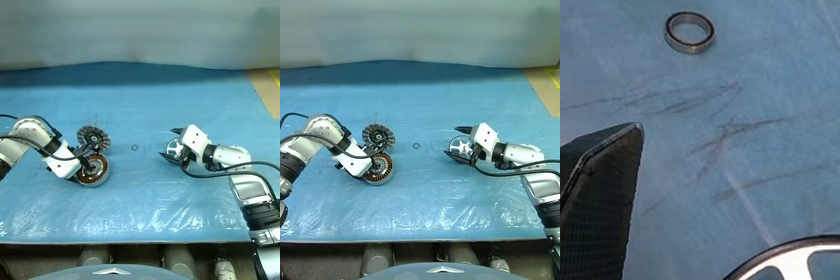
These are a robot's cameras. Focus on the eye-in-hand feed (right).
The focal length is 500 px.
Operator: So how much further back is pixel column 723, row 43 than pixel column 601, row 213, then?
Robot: 11.8 cm
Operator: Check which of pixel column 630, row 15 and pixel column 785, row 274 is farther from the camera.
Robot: pixel column 630, row 15
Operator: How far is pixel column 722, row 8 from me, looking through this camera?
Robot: 21.2 cm
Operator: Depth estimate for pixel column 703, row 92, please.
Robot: 18.8 cm
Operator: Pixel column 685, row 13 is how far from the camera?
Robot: 20.4 cm
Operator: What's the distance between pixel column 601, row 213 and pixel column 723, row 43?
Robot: 13.0 cm
